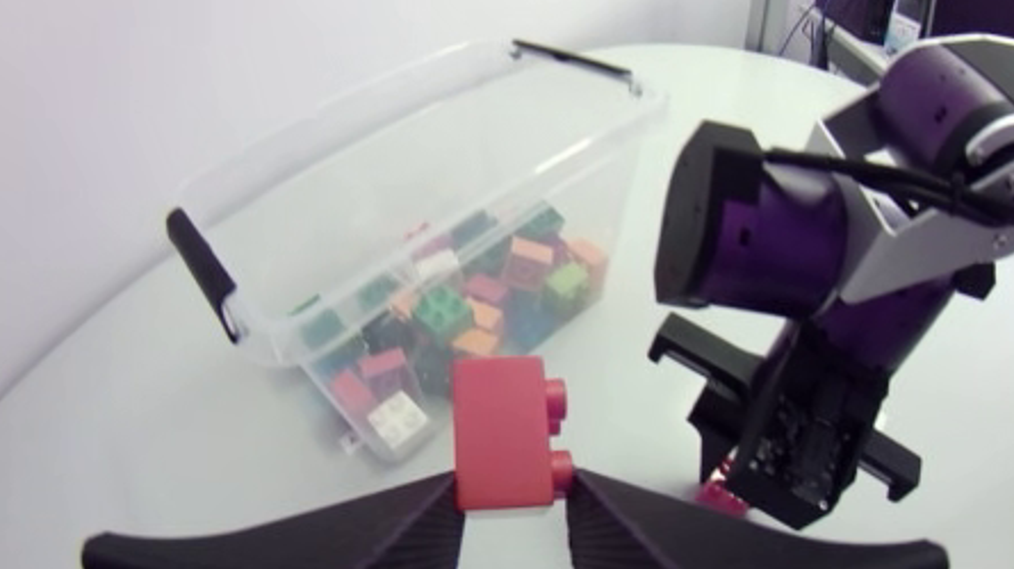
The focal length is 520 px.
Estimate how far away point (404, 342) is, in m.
0.25
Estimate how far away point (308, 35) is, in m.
0.50
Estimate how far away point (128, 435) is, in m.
0.36
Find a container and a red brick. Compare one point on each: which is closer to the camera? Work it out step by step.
Container: at (242, 199), depth ≈ 29.9 cm
Red brick: at (509, 435), depth ≈ 10.7 cm
Comparison: 10.7 < 29.9
Answer: red brick
